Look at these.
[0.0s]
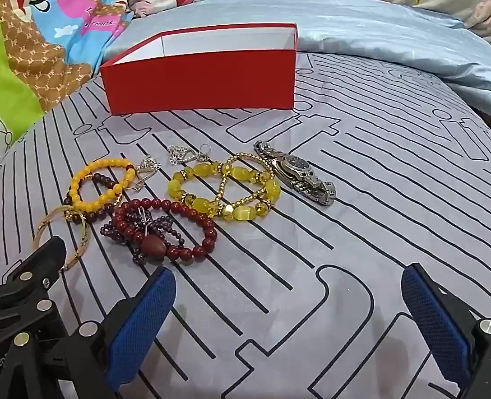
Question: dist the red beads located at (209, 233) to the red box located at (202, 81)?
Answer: 176 mm.

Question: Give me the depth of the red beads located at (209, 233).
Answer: 172 mm.

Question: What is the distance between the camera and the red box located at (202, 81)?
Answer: 273 mm.

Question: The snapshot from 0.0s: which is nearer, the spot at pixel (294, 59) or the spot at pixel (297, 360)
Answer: The spot at pixel (297, 360).

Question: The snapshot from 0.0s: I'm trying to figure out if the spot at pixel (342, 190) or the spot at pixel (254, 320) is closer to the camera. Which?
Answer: The spot at pixel (254, 320).

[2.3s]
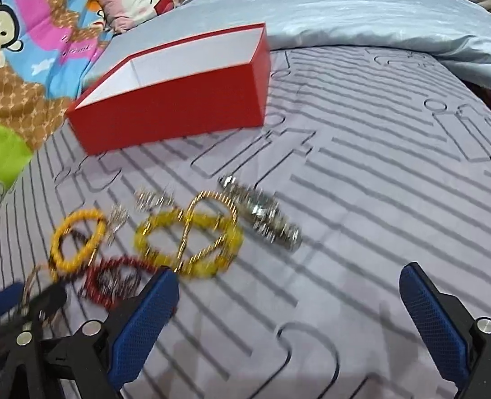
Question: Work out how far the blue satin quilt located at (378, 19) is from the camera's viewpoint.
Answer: 398 mm.

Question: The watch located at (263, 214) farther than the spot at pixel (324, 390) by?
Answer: 79 mm.

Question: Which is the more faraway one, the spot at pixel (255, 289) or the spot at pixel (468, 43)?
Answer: The spot at pixel (468, 43).

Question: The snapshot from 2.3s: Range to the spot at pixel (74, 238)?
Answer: 221 mm.

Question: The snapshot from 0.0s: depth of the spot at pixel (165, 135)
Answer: 266 mm.

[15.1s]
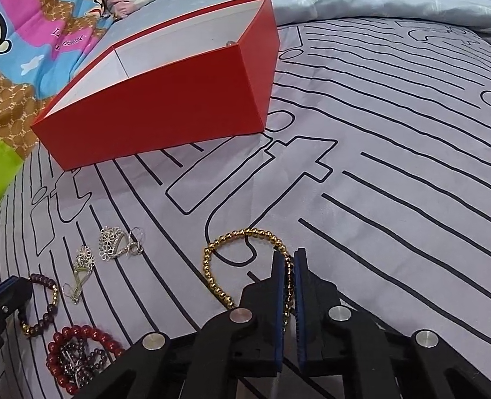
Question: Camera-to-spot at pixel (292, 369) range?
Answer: 99 mm.

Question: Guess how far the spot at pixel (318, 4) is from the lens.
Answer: 289 mm.

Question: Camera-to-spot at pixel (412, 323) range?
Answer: 91 mm.

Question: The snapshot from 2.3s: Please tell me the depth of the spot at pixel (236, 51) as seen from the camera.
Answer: 372 mm.

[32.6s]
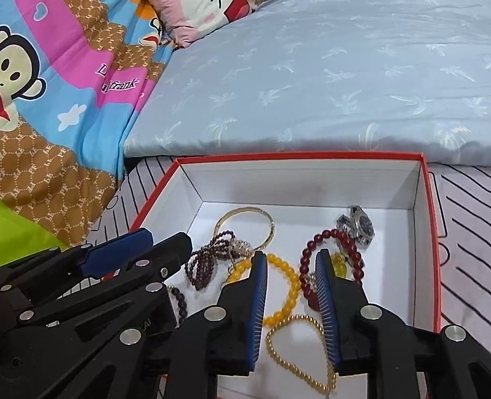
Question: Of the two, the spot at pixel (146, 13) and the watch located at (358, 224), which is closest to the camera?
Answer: The watch located at (358, 224).

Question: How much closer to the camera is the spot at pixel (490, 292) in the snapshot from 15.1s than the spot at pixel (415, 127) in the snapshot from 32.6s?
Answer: 149 mm.

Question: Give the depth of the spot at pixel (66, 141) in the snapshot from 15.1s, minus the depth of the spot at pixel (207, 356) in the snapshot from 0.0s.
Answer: 100 mm.

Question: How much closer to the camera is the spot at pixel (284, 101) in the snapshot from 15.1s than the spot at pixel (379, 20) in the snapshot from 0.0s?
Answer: 424 mm.

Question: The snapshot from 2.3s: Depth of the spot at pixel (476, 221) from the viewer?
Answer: 141 mm.

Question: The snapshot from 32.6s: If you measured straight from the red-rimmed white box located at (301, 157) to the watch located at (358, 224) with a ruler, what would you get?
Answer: 70 mm.

